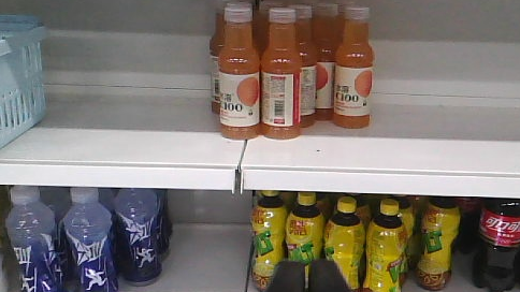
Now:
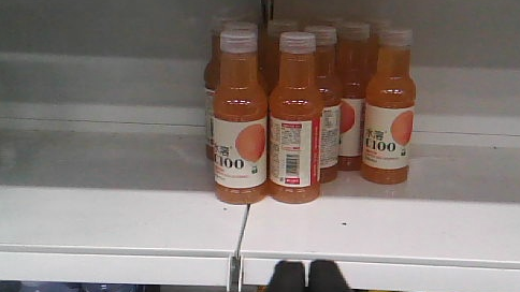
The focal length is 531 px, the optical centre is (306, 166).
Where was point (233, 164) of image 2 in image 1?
[234, 108]
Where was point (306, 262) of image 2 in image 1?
[289, 172]
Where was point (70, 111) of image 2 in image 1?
[99, 77]
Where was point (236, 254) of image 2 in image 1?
[239, 168]
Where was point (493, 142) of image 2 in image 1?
[440, 101]
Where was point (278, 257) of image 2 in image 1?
[270, 169]
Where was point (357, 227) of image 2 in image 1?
[327, 153]
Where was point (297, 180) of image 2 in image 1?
[282, 121]
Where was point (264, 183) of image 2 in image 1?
[258, 124]
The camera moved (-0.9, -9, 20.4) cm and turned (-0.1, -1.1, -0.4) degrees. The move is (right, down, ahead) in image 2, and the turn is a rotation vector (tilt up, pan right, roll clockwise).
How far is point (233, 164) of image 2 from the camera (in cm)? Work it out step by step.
Match in image 1: (234, 108)
Lens distortion: small
Without the rotation = (234, 108) rotated by (0.1, 1.1, 0.4) degrees = (245, 107)
Shift in y = 107 - 164 = -57 px
Pixels from centre = 107 - 166 = -59 px
Depth = (focal length · move down - pixels from centre · move ahead) / shift = (531 · (-9) - (-59) · 20.4) / (-57) = (-4779 - (-1203.6)) / (-57) = -3575.4 / (-57) = 62.7 cm
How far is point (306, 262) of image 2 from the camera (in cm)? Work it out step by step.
Match in image 1: (289, 172)
Lens distortion: small
Without the rotation = (289, 172) rotated by (0.1, 1.1, 0.4) degrees = (299, 171)
Shift in y = 171 - 262 = -91 px
Pixels from centre = 171 - 166 = 5 px
Depth = (focal length · move down - pixels from centre · move ahead) / shift = (531 · (-9) - 5 · 20.4) / (-91) = (-4779 - 102) / (-91) = -4881 / (-91) = 53.6 cm
